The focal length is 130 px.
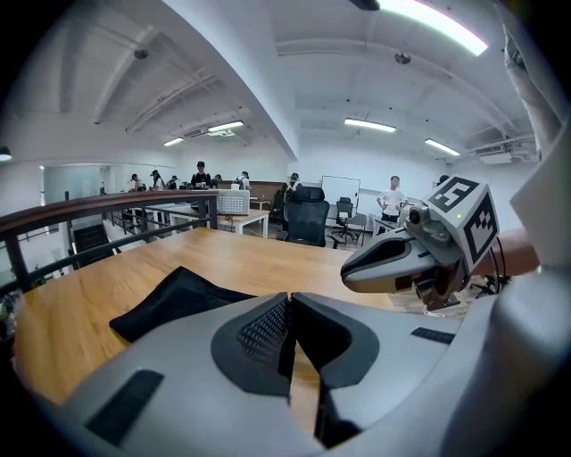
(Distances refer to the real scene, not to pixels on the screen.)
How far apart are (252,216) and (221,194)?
418 millimetres

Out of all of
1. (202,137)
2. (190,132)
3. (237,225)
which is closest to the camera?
(237,225)

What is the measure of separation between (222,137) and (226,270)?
5893 millimetres

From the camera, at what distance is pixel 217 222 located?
3.682 feet

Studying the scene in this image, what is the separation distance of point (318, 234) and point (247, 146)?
4.487 m

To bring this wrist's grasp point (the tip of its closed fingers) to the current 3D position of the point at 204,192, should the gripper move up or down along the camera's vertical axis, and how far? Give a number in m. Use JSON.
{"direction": "up", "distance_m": 0.324}

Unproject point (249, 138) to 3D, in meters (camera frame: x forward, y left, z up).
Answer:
(4.278, 1.343, 3.197)

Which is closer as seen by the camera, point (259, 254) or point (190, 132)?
point (259, 254)

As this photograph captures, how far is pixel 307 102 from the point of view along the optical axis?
2.606m

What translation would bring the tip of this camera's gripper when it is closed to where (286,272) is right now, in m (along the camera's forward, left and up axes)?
(0.333, 0.007, -0.102)

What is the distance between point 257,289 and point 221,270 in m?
0.148

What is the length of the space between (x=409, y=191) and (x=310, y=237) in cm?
447.0

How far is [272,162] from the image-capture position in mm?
4328

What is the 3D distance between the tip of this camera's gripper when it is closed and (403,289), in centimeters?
11.2

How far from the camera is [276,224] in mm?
4342

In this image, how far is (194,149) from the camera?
4692mm

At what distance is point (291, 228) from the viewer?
4.977ft

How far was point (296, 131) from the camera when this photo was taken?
10.649 feet

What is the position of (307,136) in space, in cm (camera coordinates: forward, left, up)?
(383.8, -67.0, 293.4)

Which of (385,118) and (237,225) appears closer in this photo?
(237,225)

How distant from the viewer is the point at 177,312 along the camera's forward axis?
203 mm

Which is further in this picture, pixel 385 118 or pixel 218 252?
pixel 385 118

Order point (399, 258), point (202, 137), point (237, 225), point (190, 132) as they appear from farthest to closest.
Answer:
point (202, 137) → point (190, 132) → point (237, 225) → point (399, 258)

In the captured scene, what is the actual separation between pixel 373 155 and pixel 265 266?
4811 mm

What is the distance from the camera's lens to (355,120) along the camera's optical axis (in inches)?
90.53

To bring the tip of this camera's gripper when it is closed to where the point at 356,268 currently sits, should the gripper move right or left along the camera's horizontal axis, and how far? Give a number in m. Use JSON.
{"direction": "right", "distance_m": 0.075}

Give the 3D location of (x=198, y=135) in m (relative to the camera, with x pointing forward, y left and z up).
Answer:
(3.272, 2.737, 2.863)
